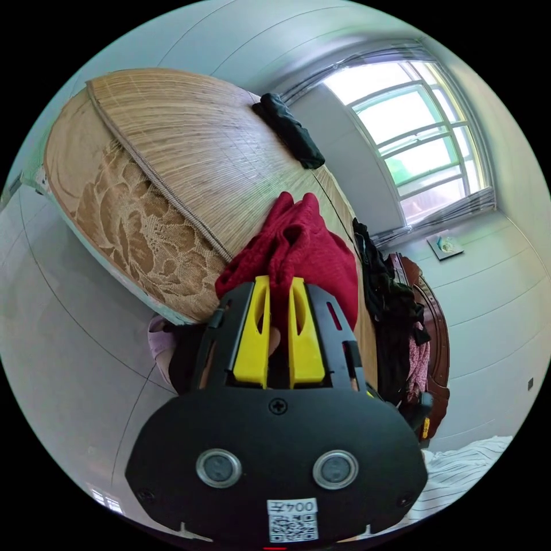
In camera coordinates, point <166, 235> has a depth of 20.7 centimeters.
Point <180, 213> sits 21.1 centimeters from the camera.
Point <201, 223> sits 22.0 centimeters from the camera.
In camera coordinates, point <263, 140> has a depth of 51.4 centimeters.
